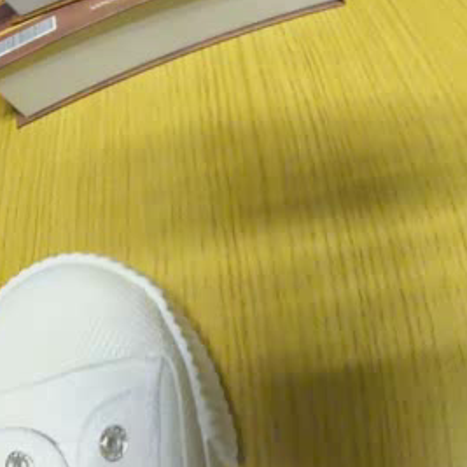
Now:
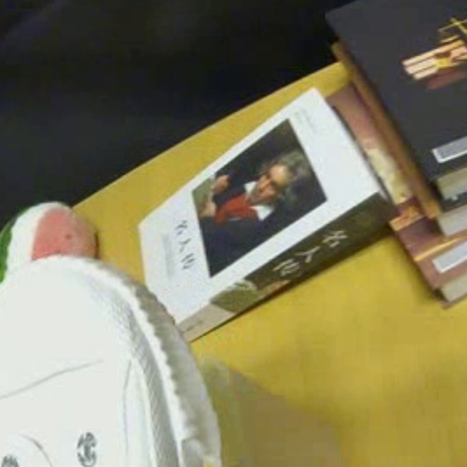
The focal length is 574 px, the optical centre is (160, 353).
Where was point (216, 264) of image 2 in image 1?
out of view
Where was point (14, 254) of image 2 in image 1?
out of view
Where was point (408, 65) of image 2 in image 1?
out of view
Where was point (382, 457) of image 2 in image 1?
out of view
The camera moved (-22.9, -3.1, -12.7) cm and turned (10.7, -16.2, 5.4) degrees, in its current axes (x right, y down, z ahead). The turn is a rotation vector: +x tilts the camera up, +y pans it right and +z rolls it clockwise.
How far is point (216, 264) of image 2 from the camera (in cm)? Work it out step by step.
Same point in image 1: out of view, so can't triangulate
Depth ≈ 52.3 cm
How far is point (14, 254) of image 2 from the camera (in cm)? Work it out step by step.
Same point in image 1: out of view, so can't triangulate
Depth ≈ 62.5 cm
